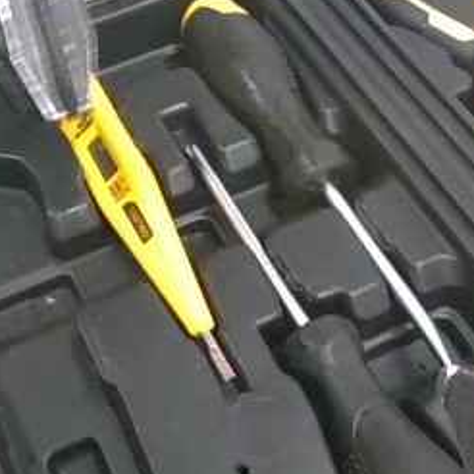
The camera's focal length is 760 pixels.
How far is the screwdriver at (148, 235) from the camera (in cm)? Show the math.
True span ≈ 1.5 cm
Edge pixels: (125, 246), (174, 223)
Span in pixels = sqrt((174 - 125)^2 + (246 - 223)^2) = 54 px
Depth = focal length * true span / span in pixels = 760 * 1.5 / 54 = 21.1 cm
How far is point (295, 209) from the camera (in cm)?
22.2
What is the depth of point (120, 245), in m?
0.222
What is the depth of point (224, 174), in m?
0.227
